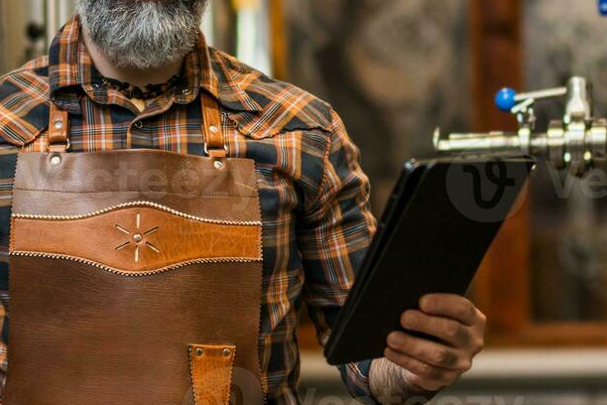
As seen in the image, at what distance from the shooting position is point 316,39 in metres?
4.09

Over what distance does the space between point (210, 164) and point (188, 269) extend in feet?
0.38

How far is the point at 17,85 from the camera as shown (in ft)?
5.41

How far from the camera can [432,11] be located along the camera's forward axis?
13.3ft

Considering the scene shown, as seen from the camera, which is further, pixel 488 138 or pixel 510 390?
pixel 510 390

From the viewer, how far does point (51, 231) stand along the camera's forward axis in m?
1.54

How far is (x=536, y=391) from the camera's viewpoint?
3.89 m

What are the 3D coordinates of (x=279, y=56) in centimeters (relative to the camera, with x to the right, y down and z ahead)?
(-7, -39, 405)

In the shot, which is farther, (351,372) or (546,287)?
(546,287)

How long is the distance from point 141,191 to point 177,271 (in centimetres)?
9

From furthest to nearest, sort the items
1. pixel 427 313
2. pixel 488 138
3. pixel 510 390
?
1. pixel 510 390
2. pixel 488 138
3. pixel 427 313

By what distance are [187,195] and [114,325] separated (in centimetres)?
15

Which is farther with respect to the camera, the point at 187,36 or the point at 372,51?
the point at 372,51

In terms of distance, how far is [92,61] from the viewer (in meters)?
1.63

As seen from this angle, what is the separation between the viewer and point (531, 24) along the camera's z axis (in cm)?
408

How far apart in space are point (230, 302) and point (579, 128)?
47 centimetres

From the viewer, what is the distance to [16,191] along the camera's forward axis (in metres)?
1.55

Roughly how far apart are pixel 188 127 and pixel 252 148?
8 cm

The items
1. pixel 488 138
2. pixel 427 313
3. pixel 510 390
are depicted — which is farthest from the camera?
pixel 510 390

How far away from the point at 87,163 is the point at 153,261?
0.13 meters

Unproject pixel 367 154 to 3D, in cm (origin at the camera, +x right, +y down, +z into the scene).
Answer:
(17, -13, 410)

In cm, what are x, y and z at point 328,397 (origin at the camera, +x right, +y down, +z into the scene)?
(7, 51, 391)

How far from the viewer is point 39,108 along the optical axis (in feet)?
5.34
